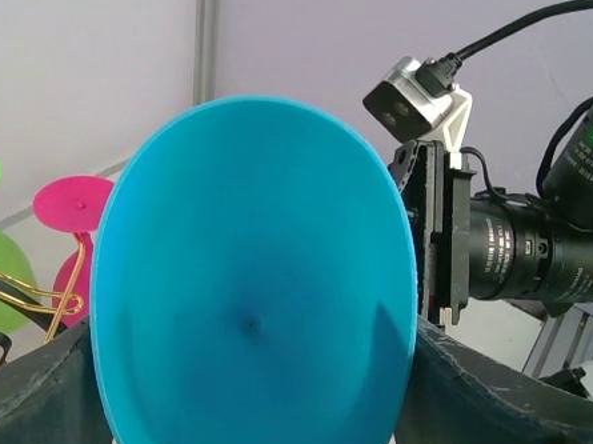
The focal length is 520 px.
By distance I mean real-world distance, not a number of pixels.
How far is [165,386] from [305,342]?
3.6 centimetres

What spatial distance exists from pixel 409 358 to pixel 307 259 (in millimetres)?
35

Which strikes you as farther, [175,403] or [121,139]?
[121,139]

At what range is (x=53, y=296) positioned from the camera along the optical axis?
35.7 cm

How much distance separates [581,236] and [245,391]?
0.792 ft

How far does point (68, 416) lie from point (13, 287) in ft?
0.990

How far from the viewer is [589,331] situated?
0.774m

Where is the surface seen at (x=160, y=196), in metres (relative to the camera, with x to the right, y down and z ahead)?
(-0.031, -0.006, 0.116)

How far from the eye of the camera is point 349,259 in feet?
0.410

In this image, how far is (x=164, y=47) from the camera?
896 millimetres

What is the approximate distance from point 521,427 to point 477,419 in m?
0.014

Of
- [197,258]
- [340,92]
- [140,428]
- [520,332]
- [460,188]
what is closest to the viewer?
[140,428]

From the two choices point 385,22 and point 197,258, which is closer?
point 197,258

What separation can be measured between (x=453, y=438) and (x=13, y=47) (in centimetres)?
75.3

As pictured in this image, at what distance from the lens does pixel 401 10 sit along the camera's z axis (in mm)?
751

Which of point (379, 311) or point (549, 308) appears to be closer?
point (379, 311)

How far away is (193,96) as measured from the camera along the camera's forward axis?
1.020m

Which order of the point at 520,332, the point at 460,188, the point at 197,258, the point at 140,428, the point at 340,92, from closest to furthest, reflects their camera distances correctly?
the point at 140,428
the point at 197,258
the point at 460,188
the point at 520,332
the point at 340,92

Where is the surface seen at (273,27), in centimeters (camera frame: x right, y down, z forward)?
(-3.9, -32.2, 87.7)

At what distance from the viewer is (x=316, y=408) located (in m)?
0.120

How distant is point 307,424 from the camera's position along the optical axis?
119 millimetres

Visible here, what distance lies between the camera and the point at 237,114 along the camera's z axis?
0.114 m

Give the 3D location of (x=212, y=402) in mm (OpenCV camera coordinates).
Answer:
(-20, 43, 121)
